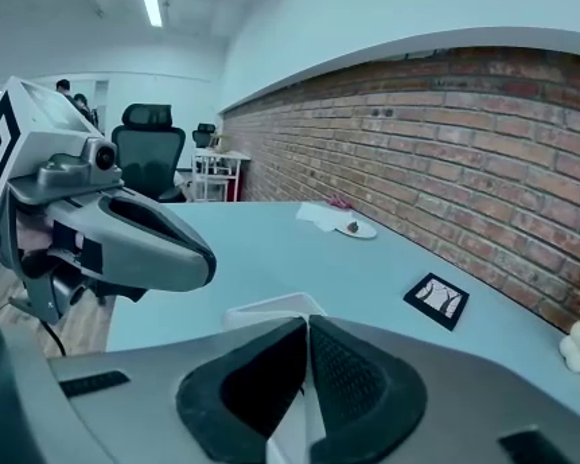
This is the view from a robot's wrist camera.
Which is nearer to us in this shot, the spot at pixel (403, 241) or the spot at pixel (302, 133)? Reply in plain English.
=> That's the spot at pixel (403, 241).
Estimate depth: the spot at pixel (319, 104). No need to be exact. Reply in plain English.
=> Estimated at 42 inches.
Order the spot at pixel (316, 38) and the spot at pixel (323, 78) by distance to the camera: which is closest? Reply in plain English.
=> The spot at pixel (316, 38) is closer to the camera.
